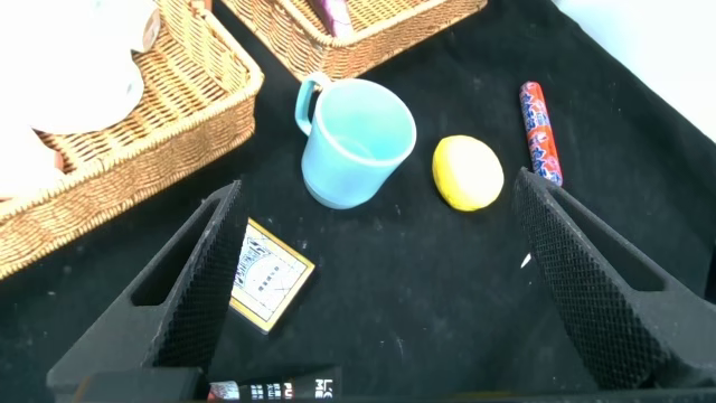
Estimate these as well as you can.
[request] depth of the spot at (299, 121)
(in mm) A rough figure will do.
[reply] 330
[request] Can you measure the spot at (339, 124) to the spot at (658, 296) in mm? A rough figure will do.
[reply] 265
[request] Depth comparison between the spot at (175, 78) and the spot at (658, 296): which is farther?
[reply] spot at (175, 78)
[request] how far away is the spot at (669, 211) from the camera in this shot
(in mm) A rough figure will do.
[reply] 476
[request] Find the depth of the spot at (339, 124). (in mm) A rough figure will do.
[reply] 317
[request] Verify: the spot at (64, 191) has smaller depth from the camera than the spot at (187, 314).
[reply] no
